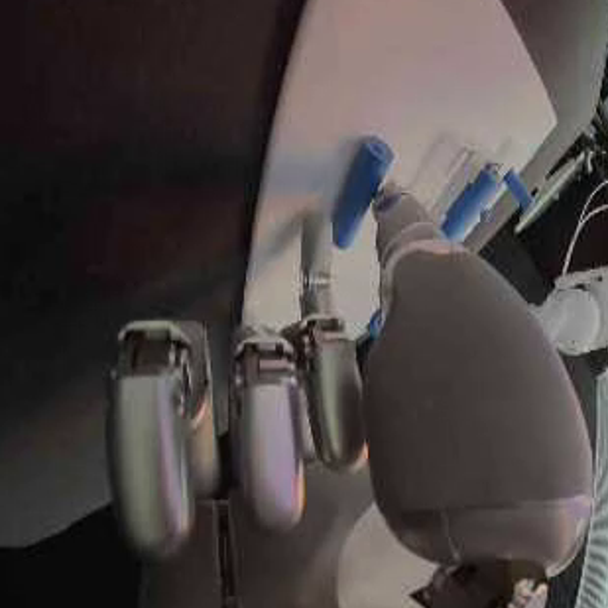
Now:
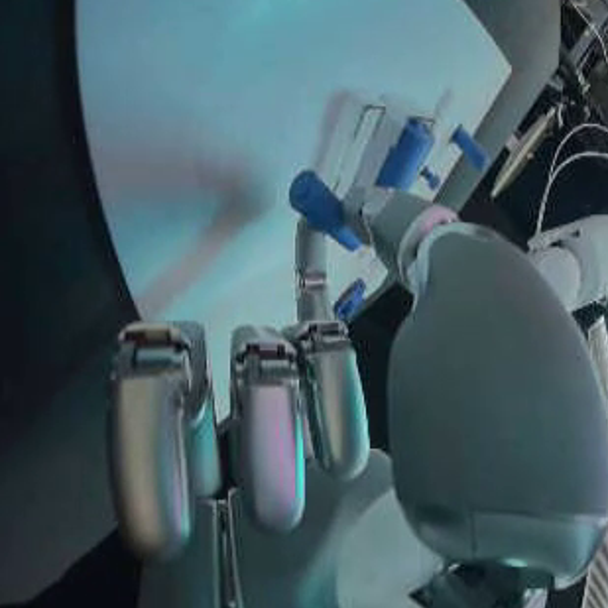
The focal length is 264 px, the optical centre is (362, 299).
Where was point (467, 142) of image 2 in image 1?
[515, 183]
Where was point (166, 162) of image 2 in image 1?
[314, 158]
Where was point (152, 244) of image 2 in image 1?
[277, 226]
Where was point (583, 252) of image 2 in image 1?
[603, 297]
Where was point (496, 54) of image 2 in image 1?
[547, 106]
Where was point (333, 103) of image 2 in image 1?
[434, 140]
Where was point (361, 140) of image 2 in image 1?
[448, 175]
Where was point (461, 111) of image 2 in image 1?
[514, 155]
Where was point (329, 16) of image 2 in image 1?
[451, 73]
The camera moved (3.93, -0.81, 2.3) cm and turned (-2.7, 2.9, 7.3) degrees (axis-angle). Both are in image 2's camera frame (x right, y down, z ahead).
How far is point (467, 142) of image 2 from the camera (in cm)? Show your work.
Same point in image 1: (515, 183)
Lens distortion: too large to triangulate
Estimated depth ≈ 23.3 cm
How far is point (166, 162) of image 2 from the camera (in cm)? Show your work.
Same point in image 1: (314, 158)
Lens distortion: too large to triangulate
Estimated depth ≈ 7.3 cm
